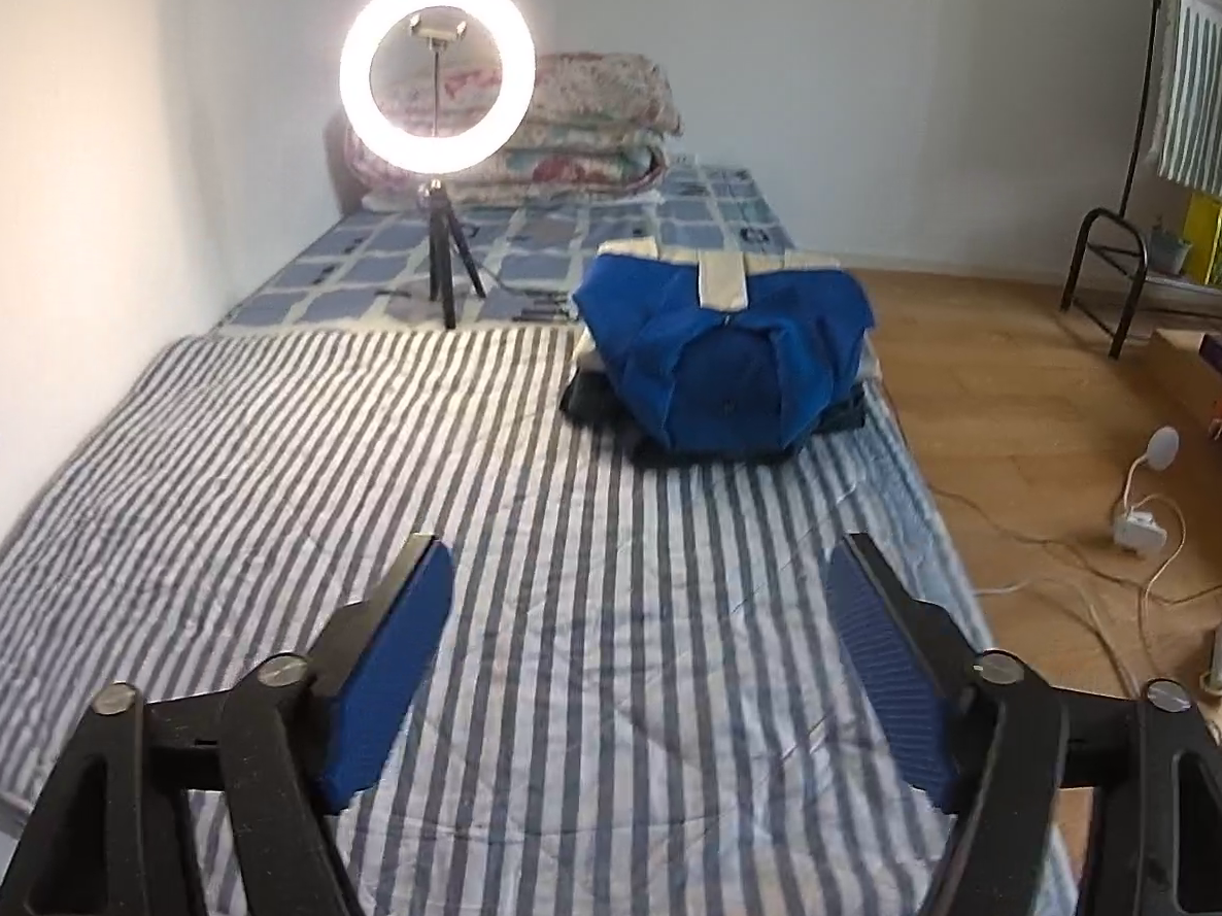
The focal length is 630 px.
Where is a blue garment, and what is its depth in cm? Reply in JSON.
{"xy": [713, 381], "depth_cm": 58.6}
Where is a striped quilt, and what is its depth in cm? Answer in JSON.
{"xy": [639, 805], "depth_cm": 31.2}
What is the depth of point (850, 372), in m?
0.58
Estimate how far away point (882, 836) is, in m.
0.28
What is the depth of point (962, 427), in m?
1.24
